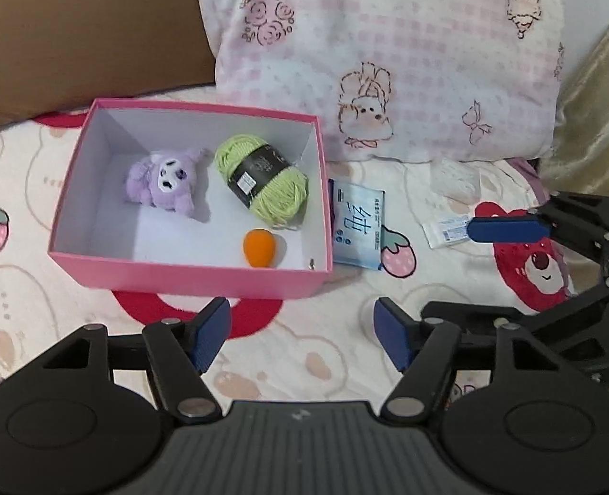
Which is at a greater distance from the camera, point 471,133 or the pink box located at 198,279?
point 471,133
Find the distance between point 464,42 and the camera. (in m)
0.440 m
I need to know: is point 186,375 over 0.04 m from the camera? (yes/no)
yes
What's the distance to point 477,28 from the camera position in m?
0.425 m
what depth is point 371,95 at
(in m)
0.460 m
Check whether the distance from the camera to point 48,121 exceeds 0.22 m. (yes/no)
yes
